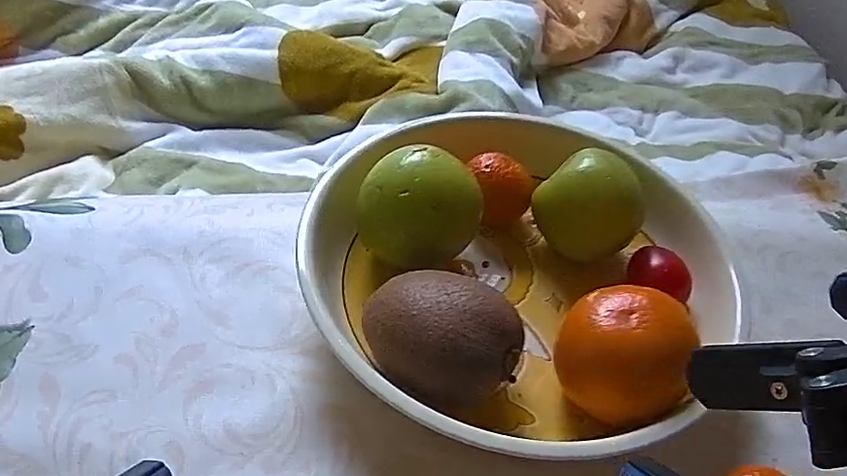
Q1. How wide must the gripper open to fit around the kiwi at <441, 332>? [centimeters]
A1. Approximately 5.9 cm

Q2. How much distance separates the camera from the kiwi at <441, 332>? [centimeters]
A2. Approximately 25.4 cm

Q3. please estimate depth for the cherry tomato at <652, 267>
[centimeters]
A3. Approximately 30.6 cm

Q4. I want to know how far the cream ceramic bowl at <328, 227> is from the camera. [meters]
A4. Approximately 0.309 m

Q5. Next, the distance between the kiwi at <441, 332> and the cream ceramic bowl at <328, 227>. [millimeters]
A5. Approximately 83 mm

